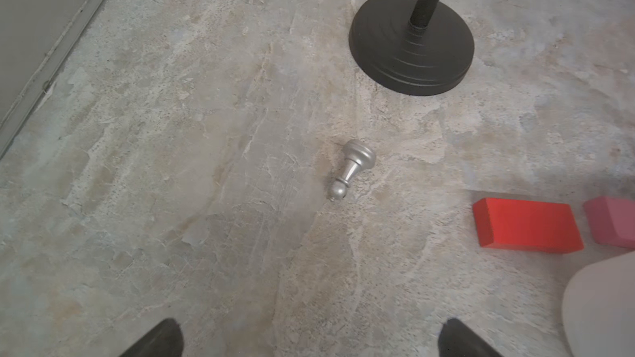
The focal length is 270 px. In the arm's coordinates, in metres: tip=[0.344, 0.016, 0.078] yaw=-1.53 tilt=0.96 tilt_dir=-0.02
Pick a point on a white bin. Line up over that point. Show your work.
White bin: pixel (629, 298)
Where the gripper would land: (303, 328)
Gap right in the image ≈ 0.157 m
Gap up in the image ≈ 0.011 m
Image right, in the arm's axes = (cos(yaw), sin(yaw)) = (cos(-1.53), sin(-1.53)) = (0.041, -0.999)
Image up, in the arm's axes = (-sin(yaw), cos(yaw)) = (0.999, 0.041)
Move = gap right × image right + gap up × image up = 0.157 × (0.041, -0.999) + 0.011 × (0.999, 0.041) = (0.017, -0.156) m
Goal = tip + move = (0.344, 0.016) + (0.017, -0.156) = (0.361, -0.140) m
Length of the move = √(0.017² + (-0.156)²) = 0.157 m
Lined up already (within 0.02 m)? 0.157 ≥ 0.02, so no
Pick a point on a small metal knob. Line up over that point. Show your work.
Small metal knob: pixel (359, 156)
Where the gripper would land: (303, 328)
Gap right in the image ≈ 0.035 m
Gap up in the image ≈ 0.093 m
Image right, in the arm's axes = (cos(yaw), sin(yaw)) = (cos(-1.53), sin(-1.53)) = (0.041, -0.999)
Image up, in the arm's axes = (-sin(yaw), cos(yaw)) = (0.999, 0.041)
Move = gap right × image right + gap up × image up = 0.035 × (0.041, -0.999) + 0.093 × (0.999, 0.041) = (0.094, -0.031) m
Goal = tip + move = (0.344, 0.016) + (0.094, -0.031) = (0.438, -0.015) m
Length of the move = √(0.094² + (-0.031)²) = 0.099 m
Lined up already (within 0.02 m)? 0.099 ≥ 0.02, so no
